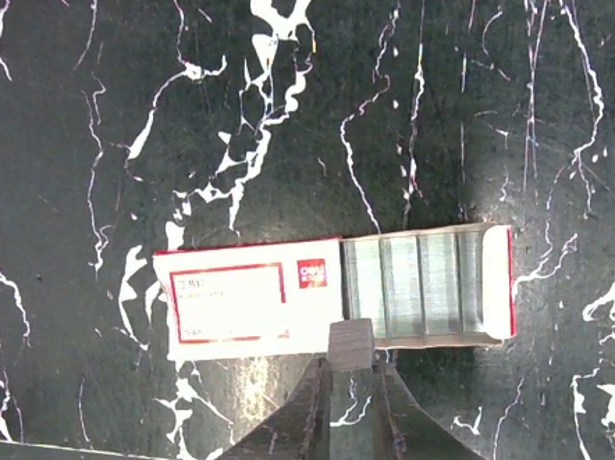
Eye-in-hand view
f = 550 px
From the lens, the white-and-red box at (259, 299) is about 19cm away.
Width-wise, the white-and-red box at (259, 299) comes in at 4cm.
